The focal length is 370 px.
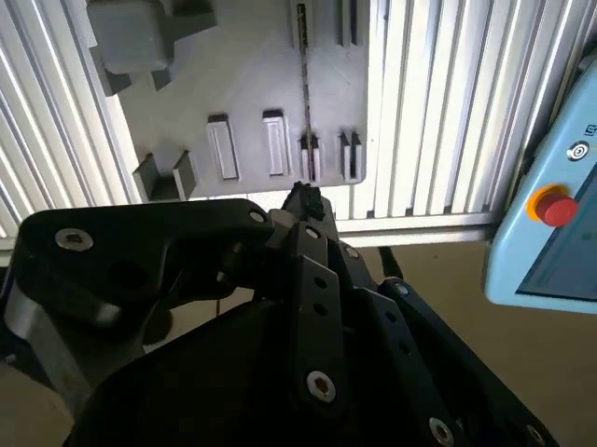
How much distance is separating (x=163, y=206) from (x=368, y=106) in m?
0.265

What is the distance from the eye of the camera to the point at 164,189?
12.95 inches

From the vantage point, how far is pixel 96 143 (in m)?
0.330

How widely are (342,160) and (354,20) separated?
0.364 feet

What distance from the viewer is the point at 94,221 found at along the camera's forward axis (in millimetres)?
77

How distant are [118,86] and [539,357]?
199.6cm

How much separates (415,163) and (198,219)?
11.63 inches

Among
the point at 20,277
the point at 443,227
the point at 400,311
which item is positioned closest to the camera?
the point at 20,277

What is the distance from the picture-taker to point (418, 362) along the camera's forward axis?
0.259 ft

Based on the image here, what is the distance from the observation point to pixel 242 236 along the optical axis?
102mm

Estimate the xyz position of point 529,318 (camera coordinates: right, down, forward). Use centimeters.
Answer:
(97.5, 40.5, 153.7)

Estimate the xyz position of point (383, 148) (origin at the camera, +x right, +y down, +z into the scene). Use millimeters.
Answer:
(80, -69, 341)

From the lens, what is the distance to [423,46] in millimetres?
294

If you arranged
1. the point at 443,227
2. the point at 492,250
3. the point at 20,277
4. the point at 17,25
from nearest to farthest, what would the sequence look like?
1. the point at 20,277
2. the point at 17,25
3. the point at 492,250
4. the point at 443,227

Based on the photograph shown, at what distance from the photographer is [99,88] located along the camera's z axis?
304 millimetres

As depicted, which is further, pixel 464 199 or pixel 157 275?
pixel 464 199

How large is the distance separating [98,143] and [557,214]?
1.336 ft

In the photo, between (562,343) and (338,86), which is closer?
(338,86)

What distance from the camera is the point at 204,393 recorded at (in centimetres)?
6.0

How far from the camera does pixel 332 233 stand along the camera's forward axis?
134mm

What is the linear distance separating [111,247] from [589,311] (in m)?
0.506

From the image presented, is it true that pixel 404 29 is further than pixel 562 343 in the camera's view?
No

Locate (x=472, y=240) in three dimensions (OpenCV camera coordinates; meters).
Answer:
(0.189, 0.019, 0.397)
